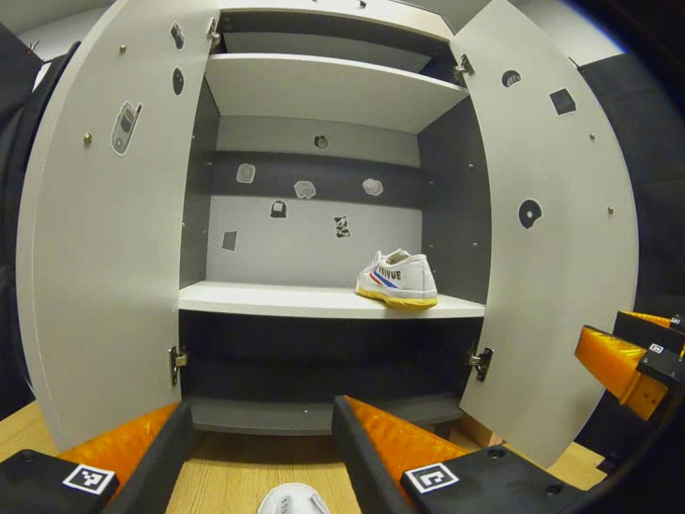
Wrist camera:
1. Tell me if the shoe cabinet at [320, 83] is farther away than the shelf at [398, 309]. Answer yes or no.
yes
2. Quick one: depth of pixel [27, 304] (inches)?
roughly 3.4 inches
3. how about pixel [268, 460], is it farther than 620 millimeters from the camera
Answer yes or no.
no
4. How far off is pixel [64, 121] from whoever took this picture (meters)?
roughly 0.098 meters
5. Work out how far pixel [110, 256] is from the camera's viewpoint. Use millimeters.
roughly 176 millimeters
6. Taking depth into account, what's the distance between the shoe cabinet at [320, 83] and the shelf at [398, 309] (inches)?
roughly 19.8 inches
